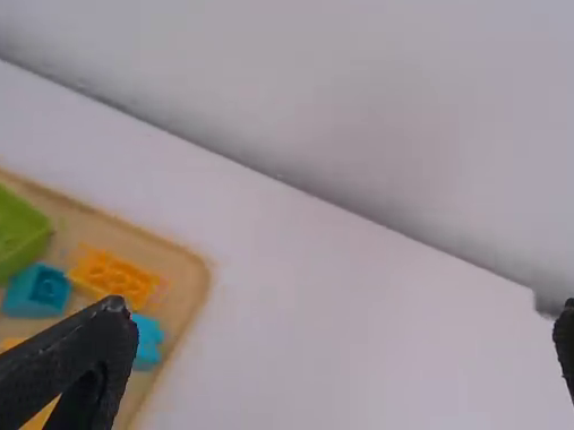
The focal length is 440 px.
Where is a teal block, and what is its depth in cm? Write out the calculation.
Pixel: (39, 291)
Endpoints: (31, 318), (45, 265)
Apparent size = √((45 - 31)² + (318 - 265)²) = 55 px
True size ≈ 4.0 cm
Depth = focal length · true size / apparent size = 440 · 4.0 / 55 = 32.0 cm
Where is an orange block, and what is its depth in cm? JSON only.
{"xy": [114, 277], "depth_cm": 35.8}
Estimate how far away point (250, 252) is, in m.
0.435
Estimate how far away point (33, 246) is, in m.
0.341
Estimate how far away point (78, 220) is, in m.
0.401
